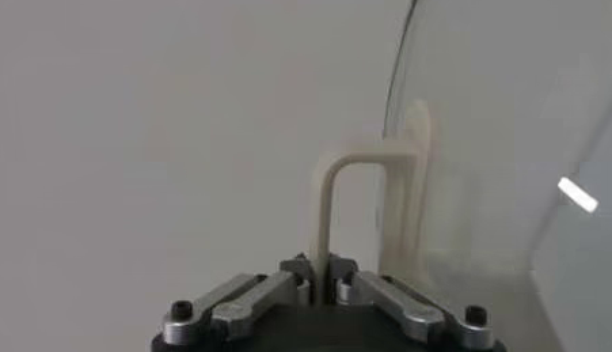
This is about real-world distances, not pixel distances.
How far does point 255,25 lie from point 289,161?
0.621ft

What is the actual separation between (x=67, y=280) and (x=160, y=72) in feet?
1.08

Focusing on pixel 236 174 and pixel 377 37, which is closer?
pixel 377 37

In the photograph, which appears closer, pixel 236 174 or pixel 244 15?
pixel 244 15

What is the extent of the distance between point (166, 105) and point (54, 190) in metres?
0.20

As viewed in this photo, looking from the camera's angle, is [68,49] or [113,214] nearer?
[68,49]

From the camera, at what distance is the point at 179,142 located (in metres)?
0.59

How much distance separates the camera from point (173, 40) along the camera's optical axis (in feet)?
1.74

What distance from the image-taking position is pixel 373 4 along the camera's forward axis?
502 millimetres

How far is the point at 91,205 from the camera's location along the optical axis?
60.9 cm

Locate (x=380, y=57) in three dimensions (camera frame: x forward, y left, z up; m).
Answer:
(0.535, -0.090, 0.143)

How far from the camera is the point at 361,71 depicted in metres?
0.55

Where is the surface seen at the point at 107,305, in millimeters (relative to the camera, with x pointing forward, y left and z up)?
(645, 285, -185)

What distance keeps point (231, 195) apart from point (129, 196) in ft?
0.45

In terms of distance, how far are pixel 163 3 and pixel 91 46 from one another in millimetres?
112

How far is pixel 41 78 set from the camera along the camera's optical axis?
558mm

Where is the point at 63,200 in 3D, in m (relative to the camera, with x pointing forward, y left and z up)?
(0.605, 0.333, -0.033)

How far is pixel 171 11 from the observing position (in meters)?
0.51

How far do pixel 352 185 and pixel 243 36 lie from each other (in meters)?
0.24

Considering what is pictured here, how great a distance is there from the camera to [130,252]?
633mm

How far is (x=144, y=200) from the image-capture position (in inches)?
23.88

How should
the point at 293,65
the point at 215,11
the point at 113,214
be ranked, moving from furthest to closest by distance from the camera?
the point at 113,214
the point at 293,65
the point at 215,11

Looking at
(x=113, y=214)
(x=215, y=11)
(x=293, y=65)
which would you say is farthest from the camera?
(x=113, y=214)
